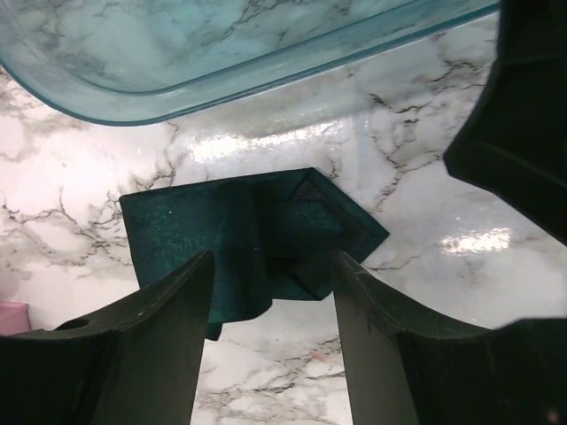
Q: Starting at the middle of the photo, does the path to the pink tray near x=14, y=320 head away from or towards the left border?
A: towards
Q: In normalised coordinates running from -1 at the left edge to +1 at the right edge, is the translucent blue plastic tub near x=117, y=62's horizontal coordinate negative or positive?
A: negative
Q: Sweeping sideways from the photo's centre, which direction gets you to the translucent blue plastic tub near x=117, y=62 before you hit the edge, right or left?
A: left
